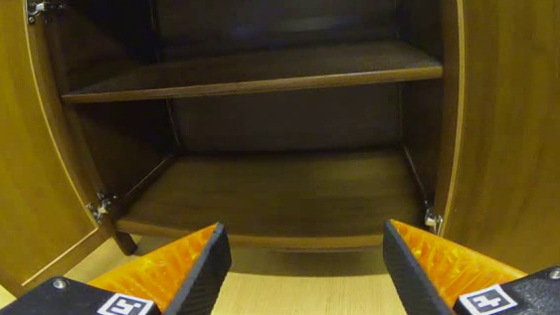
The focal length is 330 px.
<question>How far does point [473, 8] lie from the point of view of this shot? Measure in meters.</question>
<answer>0.213 meters.</answer>
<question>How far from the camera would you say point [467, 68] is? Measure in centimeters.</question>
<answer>25.7 centimeters.</answer>
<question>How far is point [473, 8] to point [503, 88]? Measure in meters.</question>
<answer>0.090 meters.</answer>
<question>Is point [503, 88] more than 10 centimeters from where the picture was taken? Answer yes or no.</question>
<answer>Yes.</answer>
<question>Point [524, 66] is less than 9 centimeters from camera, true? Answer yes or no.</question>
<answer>No.</answer>
